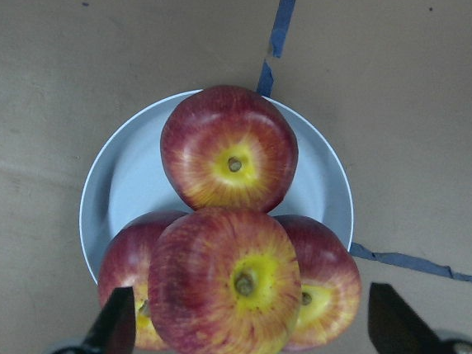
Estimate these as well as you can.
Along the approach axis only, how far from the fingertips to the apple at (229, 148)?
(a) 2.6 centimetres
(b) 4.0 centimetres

b

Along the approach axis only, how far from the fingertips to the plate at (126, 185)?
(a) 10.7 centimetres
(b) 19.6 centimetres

a

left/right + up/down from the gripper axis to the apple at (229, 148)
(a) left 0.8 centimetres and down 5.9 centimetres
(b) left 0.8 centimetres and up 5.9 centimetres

b

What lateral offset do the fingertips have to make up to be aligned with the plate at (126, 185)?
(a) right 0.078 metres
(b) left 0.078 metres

b

